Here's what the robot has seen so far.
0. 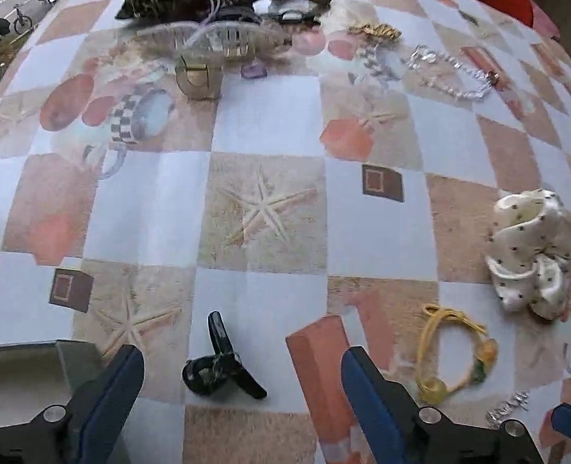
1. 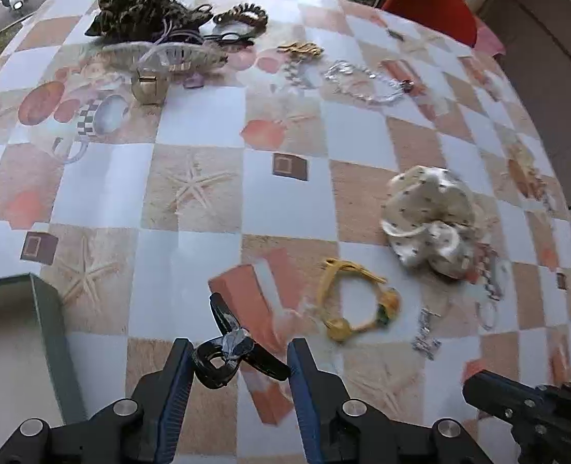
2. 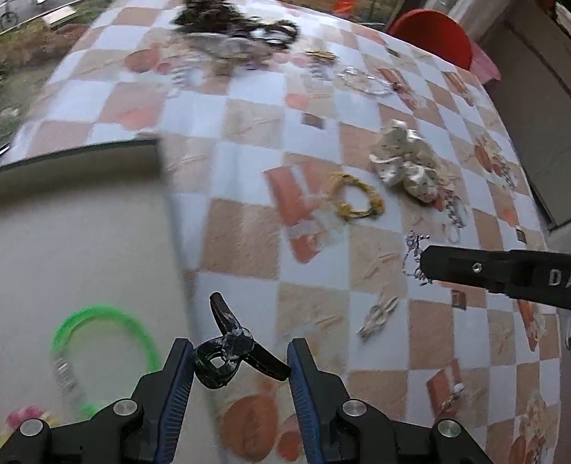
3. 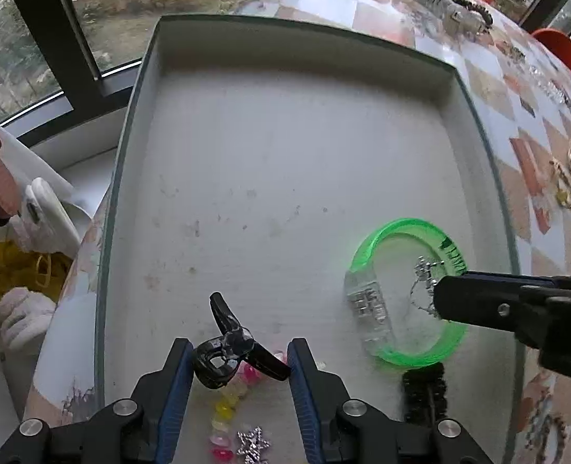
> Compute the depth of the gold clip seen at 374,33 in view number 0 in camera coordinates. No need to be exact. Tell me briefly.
Approximately 9 inches.
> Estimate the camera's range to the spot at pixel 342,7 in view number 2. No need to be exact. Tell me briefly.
About 39 inches.
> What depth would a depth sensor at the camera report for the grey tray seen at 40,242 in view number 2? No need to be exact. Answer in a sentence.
The depth is 8 inches.
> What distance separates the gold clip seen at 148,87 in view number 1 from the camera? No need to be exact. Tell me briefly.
8 inches or so.
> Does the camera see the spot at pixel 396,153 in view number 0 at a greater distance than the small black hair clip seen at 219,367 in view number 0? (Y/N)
Y
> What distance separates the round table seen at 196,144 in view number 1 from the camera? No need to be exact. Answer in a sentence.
It's about 8 inches away.
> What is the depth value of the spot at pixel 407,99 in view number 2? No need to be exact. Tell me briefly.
Close to 17 inches.
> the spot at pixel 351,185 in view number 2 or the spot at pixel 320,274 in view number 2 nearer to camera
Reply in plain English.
The spot at pixel 320,274 in view number 2, by the look of it.
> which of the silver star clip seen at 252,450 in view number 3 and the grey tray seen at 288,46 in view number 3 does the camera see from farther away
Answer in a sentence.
The grey tray is farther.
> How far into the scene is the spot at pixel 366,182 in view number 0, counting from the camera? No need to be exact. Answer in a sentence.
I'd estimate 7 inches.
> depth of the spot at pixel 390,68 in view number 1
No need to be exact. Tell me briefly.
13 inches.
